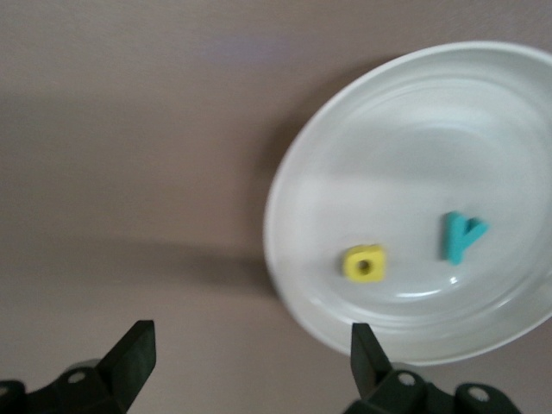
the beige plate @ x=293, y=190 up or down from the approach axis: up
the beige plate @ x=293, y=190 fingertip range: 7.7 cm
